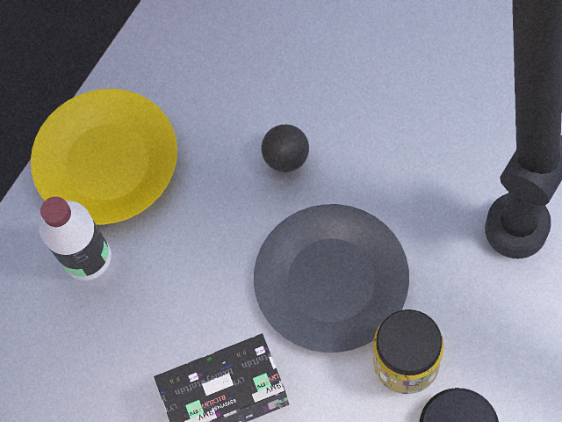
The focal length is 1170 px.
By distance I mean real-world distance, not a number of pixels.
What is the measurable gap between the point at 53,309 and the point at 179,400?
0.712 ft

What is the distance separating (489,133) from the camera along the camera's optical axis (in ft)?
4.590

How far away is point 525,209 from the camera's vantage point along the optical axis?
1235 mm

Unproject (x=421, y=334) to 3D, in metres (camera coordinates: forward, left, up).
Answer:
(1.219, -0.146, -0.129)

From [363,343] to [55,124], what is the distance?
0.462 meters

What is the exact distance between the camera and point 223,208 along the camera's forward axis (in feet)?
4.552

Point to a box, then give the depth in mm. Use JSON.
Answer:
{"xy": [224, 385], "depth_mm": 1238}

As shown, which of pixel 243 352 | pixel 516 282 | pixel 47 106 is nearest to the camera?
pixel 243 352

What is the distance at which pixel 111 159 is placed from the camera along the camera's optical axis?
1.416 metres

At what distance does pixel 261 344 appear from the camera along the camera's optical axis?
49.26 inches

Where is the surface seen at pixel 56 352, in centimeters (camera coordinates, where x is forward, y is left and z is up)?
(133.8, 25.7, -16.2)

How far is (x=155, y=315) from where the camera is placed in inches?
52.98

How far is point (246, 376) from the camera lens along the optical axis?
4.067 ft

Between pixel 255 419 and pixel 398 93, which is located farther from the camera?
pixel 398 93

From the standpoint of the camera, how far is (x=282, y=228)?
135.7 cm

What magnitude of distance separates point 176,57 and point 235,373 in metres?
0.436

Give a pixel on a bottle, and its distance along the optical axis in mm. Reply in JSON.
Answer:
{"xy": [74, 238], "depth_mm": 1260}

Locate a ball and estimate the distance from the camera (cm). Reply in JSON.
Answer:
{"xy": [284, 148], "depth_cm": 135.1}

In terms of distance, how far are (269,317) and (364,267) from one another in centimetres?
12.6

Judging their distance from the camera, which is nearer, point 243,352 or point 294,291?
point 243,352

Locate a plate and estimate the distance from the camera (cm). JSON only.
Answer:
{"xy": [105, 154], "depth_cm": 141.9}
